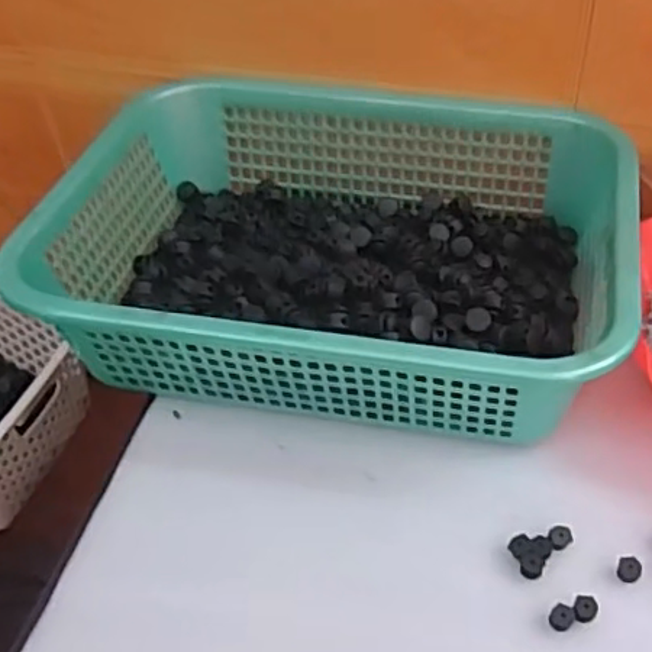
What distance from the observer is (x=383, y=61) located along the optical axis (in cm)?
69.5

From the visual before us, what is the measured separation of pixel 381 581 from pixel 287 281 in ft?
0.695

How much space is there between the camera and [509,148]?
0.657 metres

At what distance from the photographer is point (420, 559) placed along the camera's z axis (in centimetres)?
45.6

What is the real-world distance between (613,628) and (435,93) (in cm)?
43.2

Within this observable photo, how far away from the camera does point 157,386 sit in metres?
0.555

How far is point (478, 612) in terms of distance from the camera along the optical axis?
1.420ft

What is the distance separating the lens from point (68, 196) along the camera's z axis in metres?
0.584

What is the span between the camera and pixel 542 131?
64.0cm

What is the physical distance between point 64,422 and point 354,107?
407 millimetres

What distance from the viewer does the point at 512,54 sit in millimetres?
641

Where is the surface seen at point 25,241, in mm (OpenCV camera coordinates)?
(-185, -49, 543)

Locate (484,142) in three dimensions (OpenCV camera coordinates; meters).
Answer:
(0.129, -0.143, 0.659)

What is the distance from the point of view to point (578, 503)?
46.8 cm

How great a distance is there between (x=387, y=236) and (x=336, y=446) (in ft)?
0.638

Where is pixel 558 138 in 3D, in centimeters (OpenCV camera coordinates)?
(18.3, -14.3, 63.7)
